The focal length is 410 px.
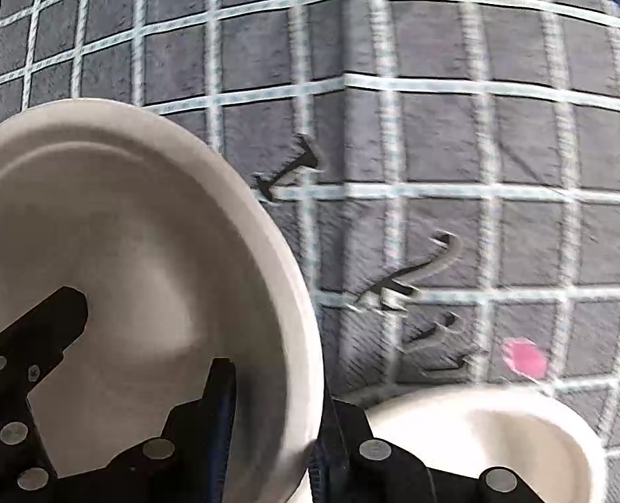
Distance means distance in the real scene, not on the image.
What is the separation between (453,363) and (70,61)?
11.29 inches

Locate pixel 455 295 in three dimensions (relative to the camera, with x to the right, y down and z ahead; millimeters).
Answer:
(70, 21, 190)

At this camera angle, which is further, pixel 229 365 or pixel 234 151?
pixel 234 151

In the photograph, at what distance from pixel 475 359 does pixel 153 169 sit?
170 millimetres

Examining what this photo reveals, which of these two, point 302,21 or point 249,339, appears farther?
point 302,21

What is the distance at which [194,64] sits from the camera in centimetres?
20.0

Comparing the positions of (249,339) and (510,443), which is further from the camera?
(510,443)

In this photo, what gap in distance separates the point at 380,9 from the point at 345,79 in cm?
4.4

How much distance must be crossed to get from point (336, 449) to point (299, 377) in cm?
1.8

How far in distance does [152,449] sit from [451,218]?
0.162 m

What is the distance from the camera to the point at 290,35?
0.189m

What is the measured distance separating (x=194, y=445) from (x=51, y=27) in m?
0.288

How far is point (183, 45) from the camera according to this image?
19.9 centimetres

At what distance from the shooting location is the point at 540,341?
184mm

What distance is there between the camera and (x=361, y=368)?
0.199 metres

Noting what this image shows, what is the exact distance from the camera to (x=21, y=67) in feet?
0.724

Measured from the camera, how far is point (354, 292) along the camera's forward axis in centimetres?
19.6

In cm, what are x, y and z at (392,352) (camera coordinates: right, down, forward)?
(4.1, 4.9, 19.6)

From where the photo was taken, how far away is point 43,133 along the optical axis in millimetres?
88

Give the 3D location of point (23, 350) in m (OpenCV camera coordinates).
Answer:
(-0.072, 0.025, 0.083)

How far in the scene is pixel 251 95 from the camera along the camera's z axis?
0.644 feet
